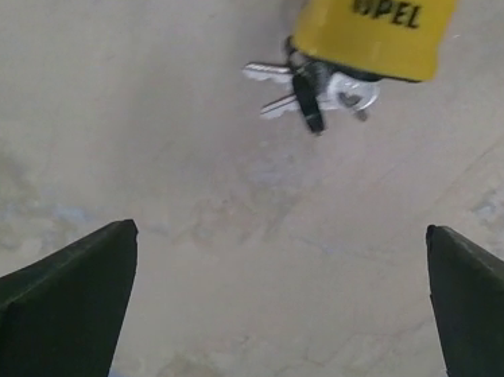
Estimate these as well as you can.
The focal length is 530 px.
> How much left-right adjustment before the fingers are lined up with the brass padlock at (373, 20)? Give it in centimeters. Leave out the unit. Use signs: + is right.
2.8
> What's the distance to the brass padlock at (373, 20) from the camera position? Give it in centimeters. Leave out the unit.
16.1
